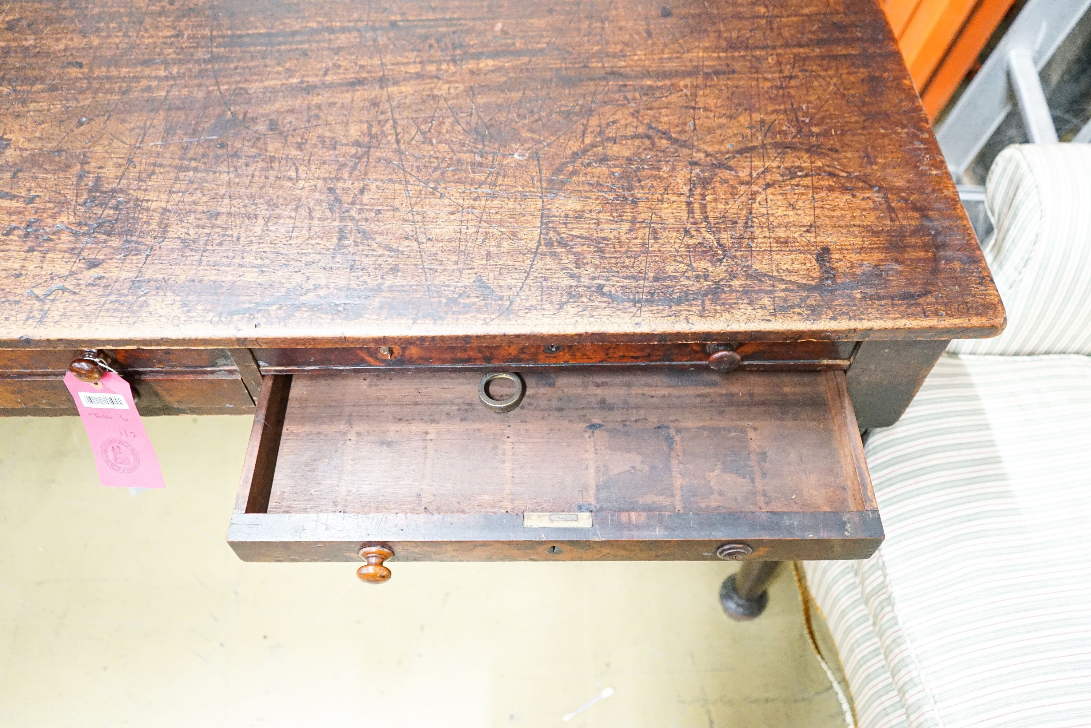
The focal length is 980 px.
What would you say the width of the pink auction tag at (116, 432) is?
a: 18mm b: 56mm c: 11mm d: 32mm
b
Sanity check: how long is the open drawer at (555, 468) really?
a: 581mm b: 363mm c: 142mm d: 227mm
a
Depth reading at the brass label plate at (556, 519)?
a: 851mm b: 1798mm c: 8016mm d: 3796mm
a
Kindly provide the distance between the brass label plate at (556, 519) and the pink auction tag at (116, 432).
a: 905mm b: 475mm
b
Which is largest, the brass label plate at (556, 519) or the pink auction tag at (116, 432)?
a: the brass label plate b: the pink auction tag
b
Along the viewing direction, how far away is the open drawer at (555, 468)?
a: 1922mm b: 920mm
b
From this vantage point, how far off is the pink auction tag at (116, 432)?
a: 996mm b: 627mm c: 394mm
a
